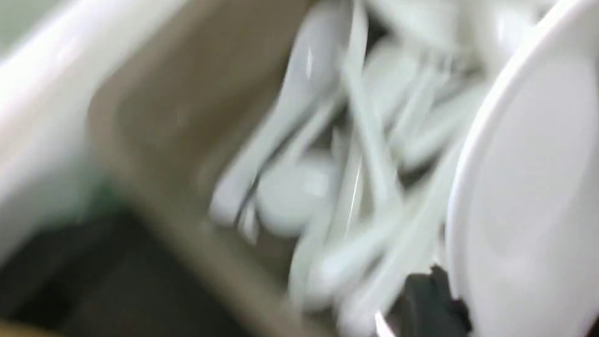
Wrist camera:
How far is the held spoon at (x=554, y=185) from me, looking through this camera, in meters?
0.104 m, roughly.
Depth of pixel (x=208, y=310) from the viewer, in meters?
Depth: 0.310 m.
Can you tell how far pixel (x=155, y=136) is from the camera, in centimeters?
30.1 cm, roughly.
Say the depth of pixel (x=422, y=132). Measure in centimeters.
That's 31.5 cm.
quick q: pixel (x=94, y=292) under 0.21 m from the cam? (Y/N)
N
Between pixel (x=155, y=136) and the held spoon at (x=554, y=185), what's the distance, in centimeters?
23.5 cm
